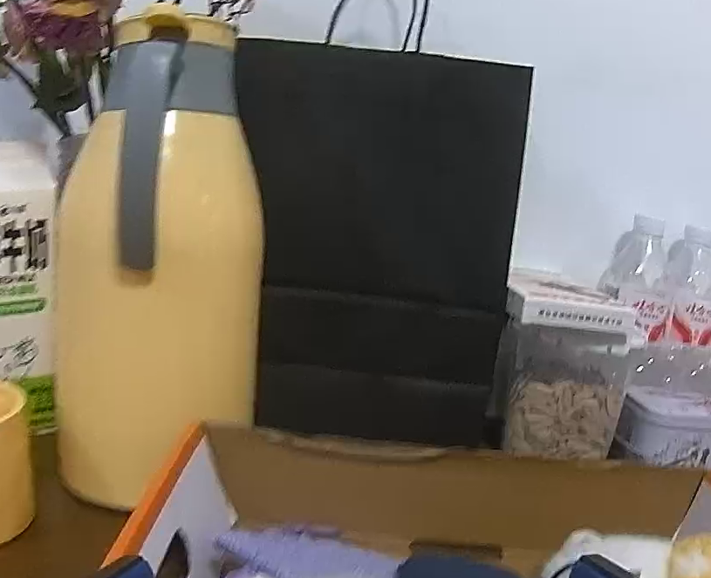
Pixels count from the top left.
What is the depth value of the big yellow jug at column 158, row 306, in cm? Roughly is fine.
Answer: 36 cm
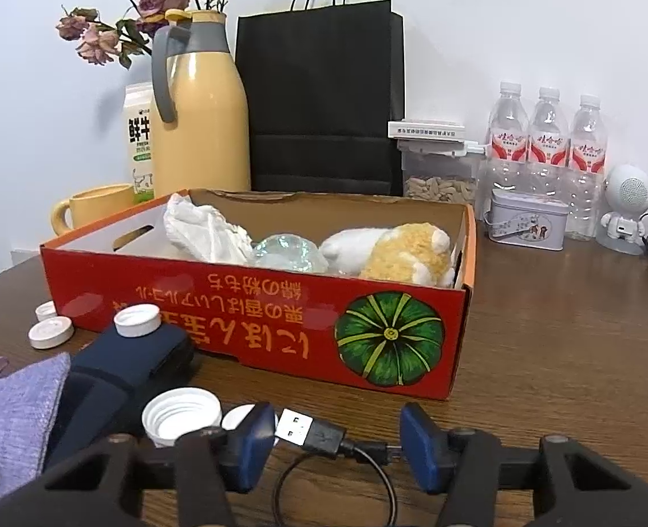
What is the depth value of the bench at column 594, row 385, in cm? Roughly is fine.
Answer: 23 cm
